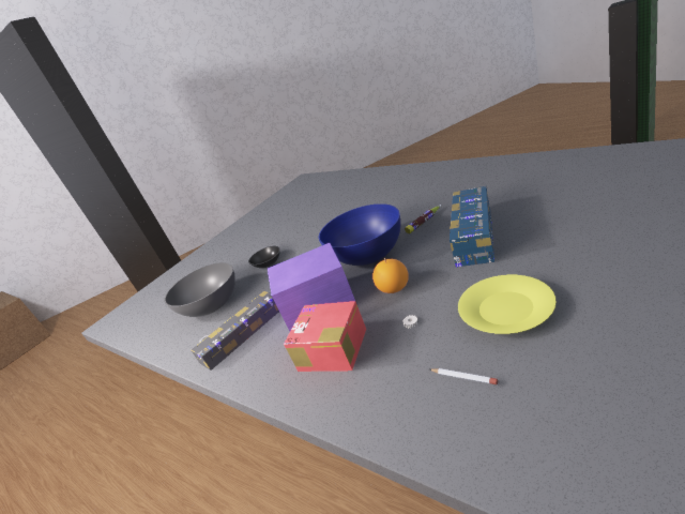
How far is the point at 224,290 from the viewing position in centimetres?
96.1

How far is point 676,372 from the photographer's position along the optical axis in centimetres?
50.8

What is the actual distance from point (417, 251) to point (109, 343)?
778 mm

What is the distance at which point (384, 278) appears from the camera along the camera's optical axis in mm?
797

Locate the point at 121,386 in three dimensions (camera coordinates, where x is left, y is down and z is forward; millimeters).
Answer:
(1107, 646, 2125)

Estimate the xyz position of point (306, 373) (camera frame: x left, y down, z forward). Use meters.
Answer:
(0.061, 0.197, 0.718)

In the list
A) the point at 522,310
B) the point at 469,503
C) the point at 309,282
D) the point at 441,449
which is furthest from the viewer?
the point at 309,282

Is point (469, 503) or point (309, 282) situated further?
point (309, 282)

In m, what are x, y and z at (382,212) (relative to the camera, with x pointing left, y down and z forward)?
(-0.096, -0.106, 1.014)

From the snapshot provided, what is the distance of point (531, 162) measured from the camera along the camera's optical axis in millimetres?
1129

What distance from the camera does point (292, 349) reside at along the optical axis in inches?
27.52

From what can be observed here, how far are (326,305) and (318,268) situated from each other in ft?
0.294

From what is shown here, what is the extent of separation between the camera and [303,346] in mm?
687

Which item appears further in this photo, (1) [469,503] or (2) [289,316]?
(2) [289,316]

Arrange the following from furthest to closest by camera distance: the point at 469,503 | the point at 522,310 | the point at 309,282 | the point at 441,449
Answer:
1. the point at 309,282
2. the point at 522,310
3. the point at 441,449
4. the point at 469,503

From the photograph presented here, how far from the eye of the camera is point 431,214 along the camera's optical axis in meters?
1.039

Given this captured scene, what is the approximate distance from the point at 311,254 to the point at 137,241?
56.97 inches

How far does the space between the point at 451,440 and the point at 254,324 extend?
47.2 cm

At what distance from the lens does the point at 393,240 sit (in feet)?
2.974

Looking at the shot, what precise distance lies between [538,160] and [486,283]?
21.96 inches

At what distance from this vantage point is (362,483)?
1271mm

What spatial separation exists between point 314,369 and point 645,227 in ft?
2.079

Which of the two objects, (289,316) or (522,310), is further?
(289,316)
